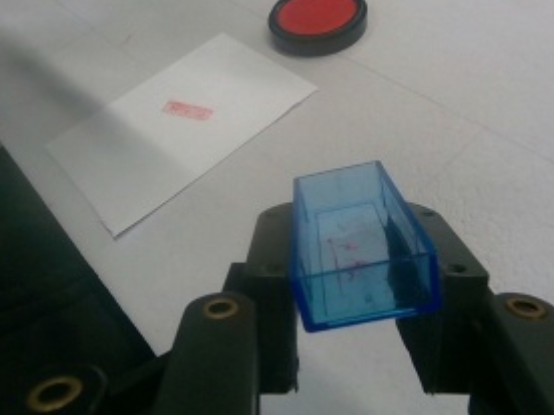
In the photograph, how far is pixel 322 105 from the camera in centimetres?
26.6

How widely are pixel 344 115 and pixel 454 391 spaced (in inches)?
7.92

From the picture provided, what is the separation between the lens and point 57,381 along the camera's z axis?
2.40 inches

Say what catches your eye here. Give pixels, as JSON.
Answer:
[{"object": "clear blue stamp cap", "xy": [362, 245]}]

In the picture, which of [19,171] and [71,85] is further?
[19,171]

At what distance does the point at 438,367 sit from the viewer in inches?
2.99

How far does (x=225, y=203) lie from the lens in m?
0.237

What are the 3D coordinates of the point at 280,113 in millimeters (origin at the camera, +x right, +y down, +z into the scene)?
(2, -58, 268)

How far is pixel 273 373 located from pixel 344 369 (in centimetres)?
10.5

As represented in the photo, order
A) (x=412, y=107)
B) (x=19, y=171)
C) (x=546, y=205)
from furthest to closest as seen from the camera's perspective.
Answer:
(x=19, y=171), (x=412, y=107), (x=546, y=205)

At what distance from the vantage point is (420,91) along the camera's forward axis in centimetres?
25.6

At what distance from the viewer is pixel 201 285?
8.31 inches

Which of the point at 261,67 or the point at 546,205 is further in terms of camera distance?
the point at 261,67

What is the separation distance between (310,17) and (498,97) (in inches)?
5.41

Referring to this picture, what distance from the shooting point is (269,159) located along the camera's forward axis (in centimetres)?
24.9

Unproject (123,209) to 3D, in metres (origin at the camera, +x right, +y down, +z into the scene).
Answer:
(-0.085, 0.001, 0.249)

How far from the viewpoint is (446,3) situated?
0.301 meters

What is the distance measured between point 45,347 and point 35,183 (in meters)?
0.107
